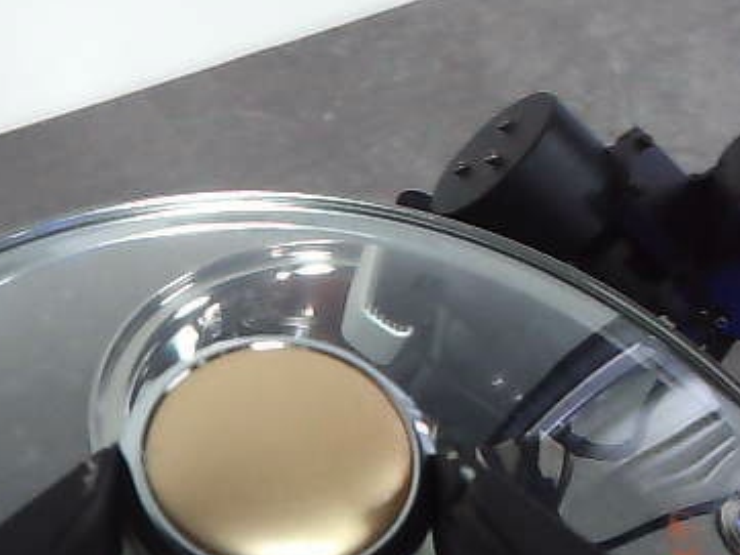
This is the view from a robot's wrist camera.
Input: Depth difference? the grey table located at (224, 121) vs. the surface at (46, 240). (in centimeters)
Output: 65.2 centimetres
Input: please estimate depth for the surface at (341, 78)
(in centimeters)
Output: 92.1 centimetres
Input: Does the surface at (689, 35) fall at a range of less than 67 centimetres from the camera?
Output: no
Input: checking depth order, the surface at (353, 58) or the surface at (193, 459) nearer the camera?
Output: the surface at (193, 459)
